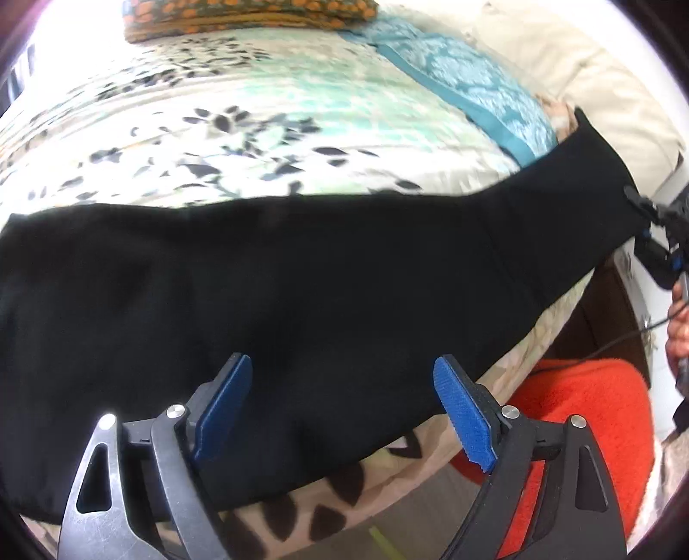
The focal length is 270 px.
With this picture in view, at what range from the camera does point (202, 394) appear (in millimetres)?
79

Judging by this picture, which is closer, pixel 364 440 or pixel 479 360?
pixel 364 440

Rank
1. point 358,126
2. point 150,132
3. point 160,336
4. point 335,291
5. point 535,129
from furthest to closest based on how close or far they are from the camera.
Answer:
point 535,129
point 358,126
point 150,132
point 335,291
point 160,336

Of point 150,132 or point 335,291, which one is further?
point 150,132

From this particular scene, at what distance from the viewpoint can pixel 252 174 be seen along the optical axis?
22.1 cm

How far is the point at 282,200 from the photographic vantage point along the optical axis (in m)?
0.202

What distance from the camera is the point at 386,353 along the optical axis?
16.7cm

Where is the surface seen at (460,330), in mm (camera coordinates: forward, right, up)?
(191, 94, -36)

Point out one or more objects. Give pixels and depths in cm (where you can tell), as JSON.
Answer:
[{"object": "floral bedsheet", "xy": [194, 142], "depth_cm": 22.7}, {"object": "red cloth", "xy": [613, 424]}]

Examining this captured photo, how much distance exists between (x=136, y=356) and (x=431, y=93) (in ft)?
2.358

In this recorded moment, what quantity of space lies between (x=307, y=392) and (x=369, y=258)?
0.108 m

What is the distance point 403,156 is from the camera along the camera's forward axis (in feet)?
0.987

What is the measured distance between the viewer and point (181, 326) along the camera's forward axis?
138mm

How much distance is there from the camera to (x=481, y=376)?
0.185 metres

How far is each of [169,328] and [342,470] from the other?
13.3cm

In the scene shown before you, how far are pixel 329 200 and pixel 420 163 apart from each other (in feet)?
0.527

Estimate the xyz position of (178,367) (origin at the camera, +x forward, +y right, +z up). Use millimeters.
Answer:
(128, -93, -48)

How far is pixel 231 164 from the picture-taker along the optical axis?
22.3cm
